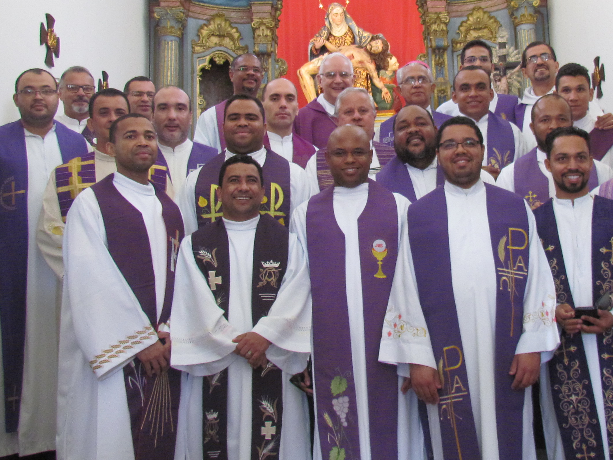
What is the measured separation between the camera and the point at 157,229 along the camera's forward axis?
3698 millimetres

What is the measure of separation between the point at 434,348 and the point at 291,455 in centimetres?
68

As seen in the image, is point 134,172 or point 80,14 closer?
point 134,172

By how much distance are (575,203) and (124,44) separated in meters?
5.77

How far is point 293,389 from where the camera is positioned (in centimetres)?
359

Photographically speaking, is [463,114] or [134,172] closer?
[134,172]

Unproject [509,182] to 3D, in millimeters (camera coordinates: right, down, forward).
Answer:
(1016, -233, 4412)

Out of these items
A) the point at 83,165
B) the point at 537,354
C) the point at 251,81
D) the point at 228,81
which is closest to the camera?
the point at 537,354

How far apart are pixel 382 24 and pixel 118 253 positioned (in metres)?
7.20

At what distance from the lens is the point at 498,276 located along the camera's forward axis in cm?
343

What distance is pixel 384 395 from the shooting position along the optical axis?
11.3 feet

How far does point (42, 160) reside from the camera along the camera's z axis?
179 inches

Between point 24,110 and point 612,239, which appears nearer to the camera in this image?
point 612,239

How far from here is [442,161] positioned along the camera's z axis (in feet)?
11.8

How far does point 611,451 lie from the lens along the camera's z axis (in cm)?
339

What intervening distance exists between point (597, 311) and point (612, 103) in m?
3.89

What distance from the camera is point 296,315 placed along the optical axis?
11.5 ft

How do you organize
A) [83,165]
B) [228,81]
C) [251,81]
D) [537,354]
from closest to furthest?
[537,354] → [83,165] → [251,81] → [228,81]

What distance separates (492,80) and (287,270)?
3685 millimetres

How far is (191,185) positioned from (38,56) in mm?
1941

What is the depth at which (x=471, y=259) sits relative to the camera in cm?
347

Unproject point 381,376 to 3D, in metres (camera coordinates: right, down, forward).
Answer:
(0.29, 0.56, 3.47)

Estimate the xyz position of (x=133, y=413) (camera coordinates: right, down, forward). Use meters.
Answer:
(-0.62, 0.66, 3.41)
